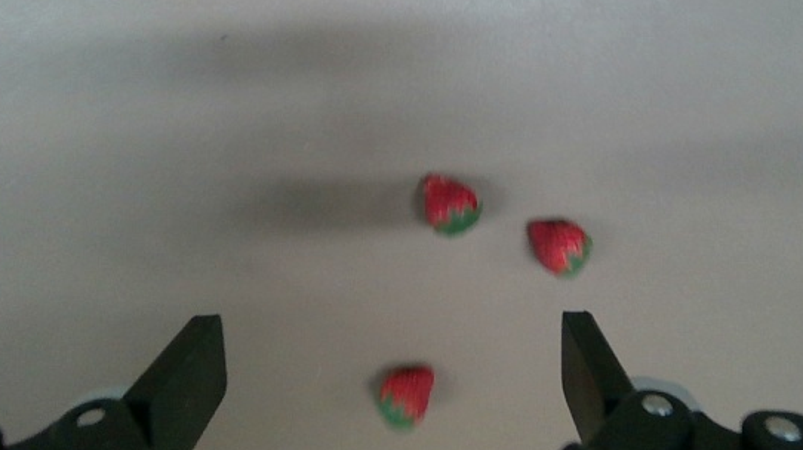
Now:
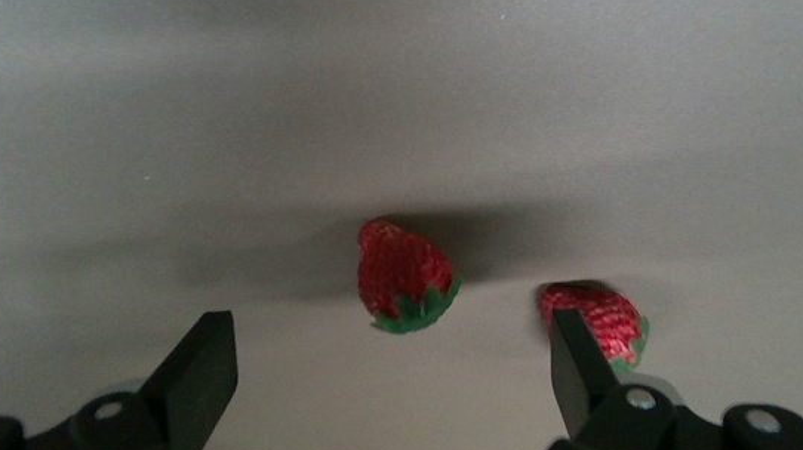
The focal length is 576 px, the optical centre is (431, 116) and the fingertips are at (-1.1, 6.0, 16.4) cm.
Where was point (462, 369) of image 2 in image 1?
[482, 274]
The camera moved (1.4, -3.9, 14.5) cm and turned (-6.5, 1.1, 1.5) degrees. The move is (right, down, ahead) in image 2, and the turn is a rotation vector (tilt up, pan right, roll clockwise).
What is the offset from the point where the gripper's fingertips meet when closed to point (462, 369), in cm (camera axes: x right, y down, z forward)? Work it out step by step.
Match in image 1: (482, 274)
Lens distortion: small
With the camera's turn undone = (482, 274) rotated by (6.5, -1.1, -1.5) degrees = (473, 204)
Parallax in y = 204 - 369 = -165 px
Pixels from centre = 204 - 116 = 88 px
Depth = (focal length × move down - pixels from centre × move ahead) / parallax = (576 × (-3.9) - 88 × 14.5) / (-165) = (-2246.4 - 1276) / (-165) = -3522.4 / (-165) = 21.3 cm
Right of the camera = (x - centre x) × depth / focal length = (462 - 431) × 21.3 / 576 = 1.1 cm
Down from the camera = (y - centre y) × depth / focal length = (369 - 116) × 21.3 / 576 = 9.4 cm
Offset = (right, down, depth) - fingertips = (1.1, 9.4, 21.3) - (-1.1, 6.0, 16.4) = (2.2, 3.4, 4.9) cm
Would closing now pinch that exact spot? no
